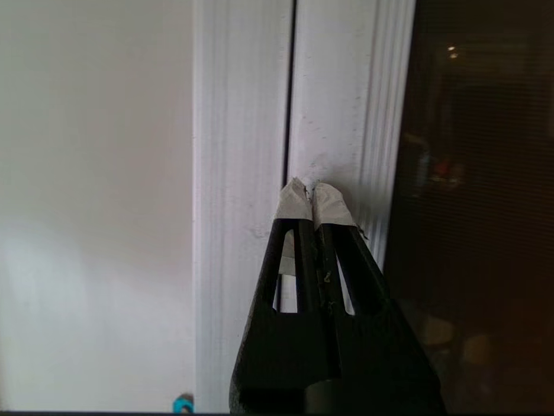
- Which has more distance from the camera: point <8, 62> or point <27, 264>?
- Of point <27, 264> and point <8, 62>, the one farther from the camera is point <27, 264>.
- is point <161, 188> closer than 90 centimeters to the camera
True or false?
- true
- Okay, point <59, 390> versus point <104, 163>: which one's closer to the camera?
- Of point <59, 390> and point <104, 163>, the lower depth value goes to point <104, 163>.
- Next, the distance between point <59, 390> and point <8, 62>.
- distance from point <59, 390> to point <8, 62> is roughly 46.4 centimeters
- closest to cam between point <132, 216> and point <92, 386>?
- In this photo, of point <132, 216> and point <92, 386>, the one closer to the camera is point <132, 216>.
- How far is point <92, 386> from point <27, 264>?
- Point <92, 386> and point <27, 264> sit about 19.5 centimeters from each other.
